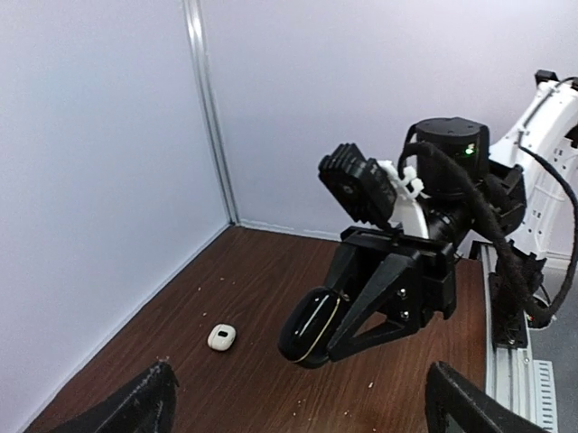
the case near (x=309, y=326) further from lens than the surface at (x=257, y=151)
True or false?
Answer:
False.
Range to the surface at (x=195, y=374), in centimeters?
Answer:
About 46.5 cm.
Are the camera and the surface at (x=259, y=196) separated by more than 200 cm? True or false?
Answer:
False.
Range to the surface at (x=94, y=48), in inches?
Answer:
About 17.8 in.
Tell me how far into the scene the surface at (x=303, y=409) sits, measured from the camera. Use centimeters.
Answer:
About 39.7 cm.
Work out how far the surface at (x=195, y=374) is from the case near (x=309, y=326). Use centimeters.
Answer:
About 39.2 cm.
